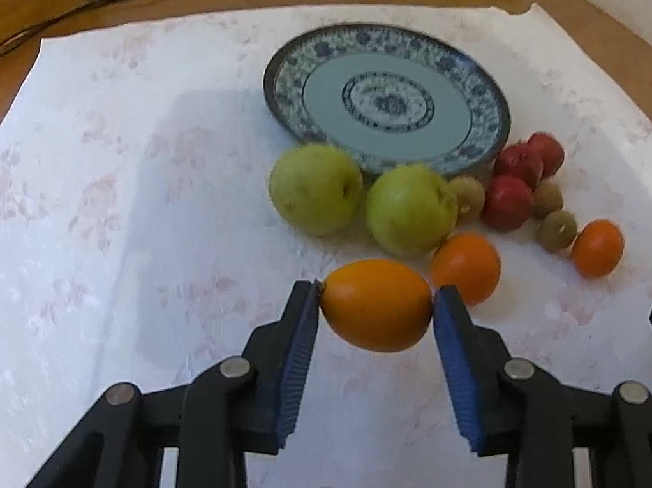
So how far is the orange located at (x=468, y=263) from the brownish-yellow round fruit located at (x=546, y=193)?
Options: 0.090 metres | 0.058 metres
0.090 metres
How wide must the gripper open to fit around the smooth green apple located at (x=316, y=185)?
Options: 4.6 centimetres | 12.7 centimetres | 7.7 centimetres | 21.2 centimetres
4.6 centimetres
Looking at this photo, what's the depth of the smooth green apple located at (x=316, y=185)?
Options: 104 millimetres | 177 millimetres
177 millimetres
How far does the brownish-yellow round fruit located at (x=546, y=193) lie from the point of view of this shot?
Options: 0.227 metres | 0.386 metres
0.227 metres
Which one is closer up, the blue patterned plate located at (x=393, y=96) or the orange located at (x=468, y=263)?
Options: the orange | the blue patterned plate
the orange
